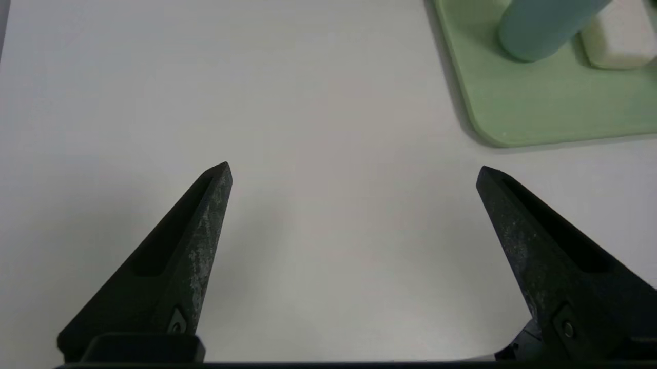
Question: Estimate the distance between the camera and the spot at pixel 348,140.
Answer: 11.9 inches

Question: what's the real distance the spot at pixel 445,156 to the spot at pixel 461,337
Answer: 6.1 inches

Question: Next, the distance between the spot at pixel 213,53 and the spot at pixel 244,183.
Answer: 5.5 inches

